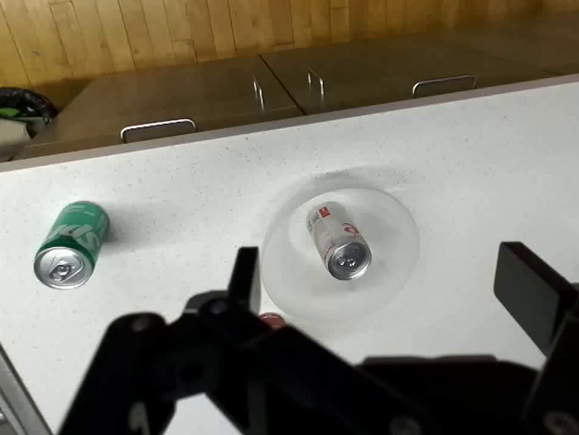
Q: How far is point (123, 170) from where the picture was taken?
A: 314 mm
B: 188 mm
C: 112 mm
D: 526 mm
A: D: 526 mm
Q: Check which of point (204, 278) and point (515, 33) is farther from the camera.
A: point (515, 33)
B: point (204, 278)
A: A: point (515, 33)
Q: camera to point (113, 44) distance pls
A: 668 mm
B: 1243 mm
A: B: 1243 mm
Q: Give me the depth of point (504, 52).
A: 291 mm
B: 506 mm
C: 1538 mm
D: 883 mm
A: D: 883 mm
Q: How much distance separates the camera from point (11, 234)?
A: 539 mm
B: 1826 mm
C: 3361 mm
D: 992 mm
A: A: 539 mm
